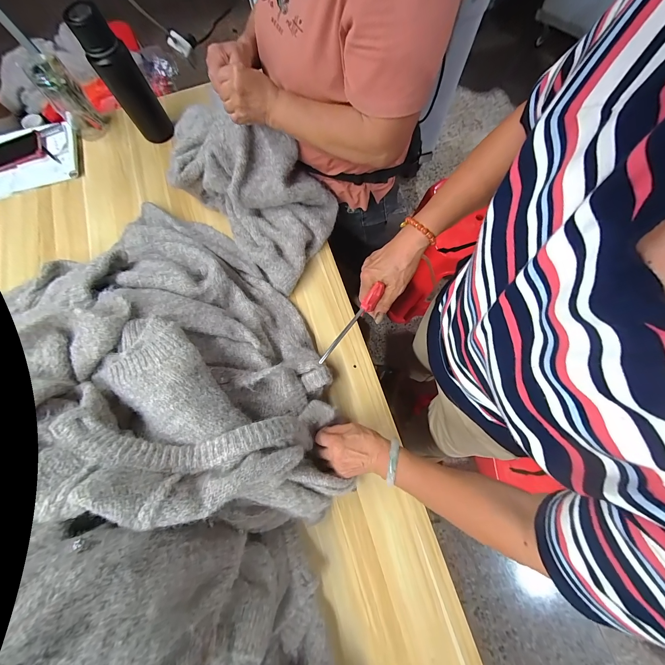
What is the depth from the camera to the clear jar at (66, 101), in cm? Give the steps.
Edge pixels: (33, 55), (100, 136)
Actual size across the view ≈ 26.3 cm
Apparent size = √((100 − 33)² + (136 − 55)²) = 105 px
Focal length ≈ 280 px
Depth = focal length × actual size ÷ apparent size = 280 × 26.3 ÷ 105 = 70.1 cm
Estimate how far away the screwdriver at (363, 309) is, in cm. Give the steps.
Edge pixels: (381, 282), (323, 363)
Actual size across the view ≈ 14.5 cm
Apparent size = √((381 − 323)² + (363 − 282)²) = 100 px
Depth = focal length × actual size ÷ apparent size = 280 × 14.5 ÷ 100 = 40.6 cm
